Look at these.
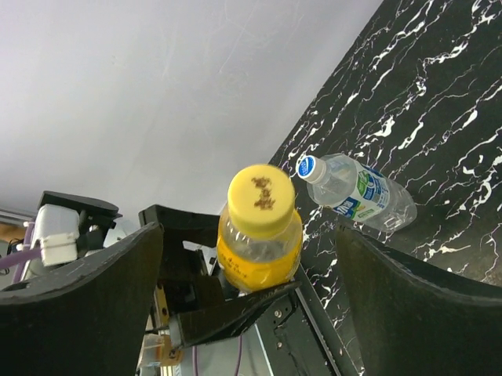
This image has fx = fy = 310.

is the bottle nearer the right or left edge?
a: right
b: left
a
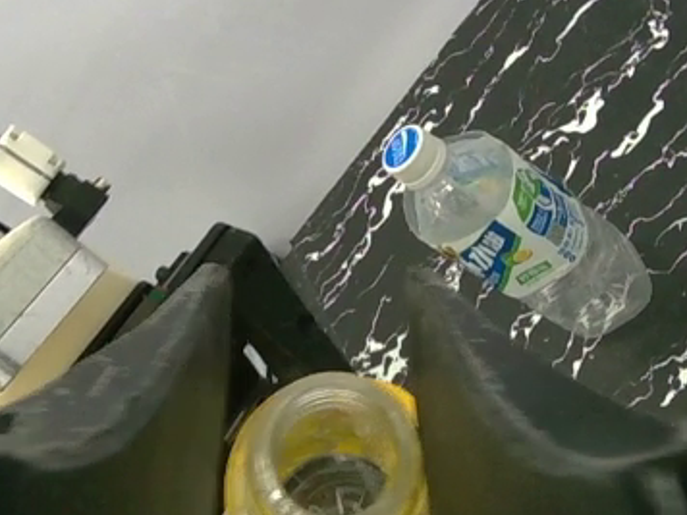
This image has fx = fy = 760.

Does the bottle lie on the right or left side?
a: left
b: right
b
